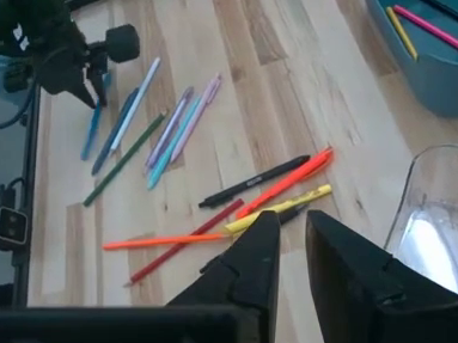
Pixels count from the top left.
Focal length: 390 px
Would the fingertips overshoot the teal pen seen at (163,161) if the gripper advanced 170 mm?
[1] Yes
[2] No
2

Image-frame direction for moving the black pen seen at (224,196) into line with the gripper: left or right?
[1] left
[2] right
2

is the teal pen seen at (163,161) on the left or right of the robot's hand in this shot?
[1] left
[2] right
1

